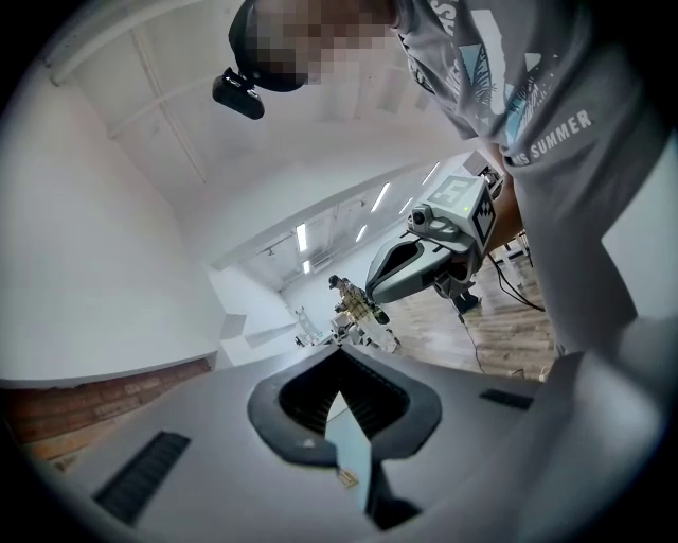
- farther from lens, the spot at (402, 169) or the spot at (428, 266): the spot at (402, 169)
